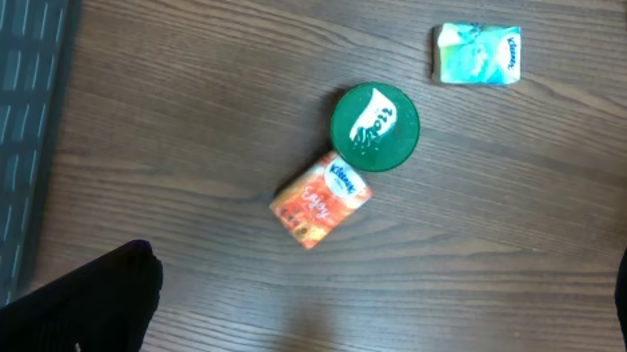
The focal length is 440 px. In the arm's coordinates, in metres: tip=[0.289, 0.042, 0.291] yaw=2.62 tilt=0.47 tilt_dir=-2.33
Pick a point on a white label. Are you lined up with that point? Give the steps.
White label: pixel (343, 179)
Going straight down, the gripper lands at: (330, 151)
Error right in the picture ≈ 0.011 m
Error up in the picture ≈ -0.024 m
Picture right, in the arm's axes = (cos(yaw), sin(yaw)) = (cos(2.62), sin(2.62)) = (-0.867, 0.498)
Picture up, in the arm's axes = (-sin(yaw), cos(yaw)) = (-0.498, -0.867)
Move = error right · picture right + error up · picture up = 0.011 · (-0.867, 0.498) + (-0.024) · (-0.498, -0.867) = (0.002, 0.026) m
Target = tip + move = (0.289, 0.042) + (0.002, 0.026) = (0.291, 0.068) m
Length of the move = √(0.002² + 0.026²) = 0.026 m
Lined up (within 0.02 m)? 0.026 ≥ 0.02, so no
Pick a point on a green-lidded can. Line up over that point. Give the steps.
Green-lidded can: pixel (375, 127)
Going straight down, the gripper lands at: (330, 151)
Error right in the picture ≈ 0.030 m
Error up in the picture ≈ 0.023 m
Picture right, in the arm's axes = (cos(yaw), sin(yaw)) = (cos(2.62), sin(2.62)) = (-0.867, 0.498)
Picture up, in the arm's axes = (-sin(yaw), cos(yaw)) = (-0.498, -0.867)
Move = error right · picture right + error up · picture up = 0.030 · (-0.867, 0.498) + 0.023 · (-0.498, -0.867) = (-0.037, -0.005) m
Target = tip + move = (0.289, 0.042) + (-0.037, -0.005) = (0.252, 0.037) m
Length of the move = √((-0.037)² + (-0.005)²) = 0.037 m
Lined up before the move (within 0.02 m)? 0.037 ≥ 0.02, so no
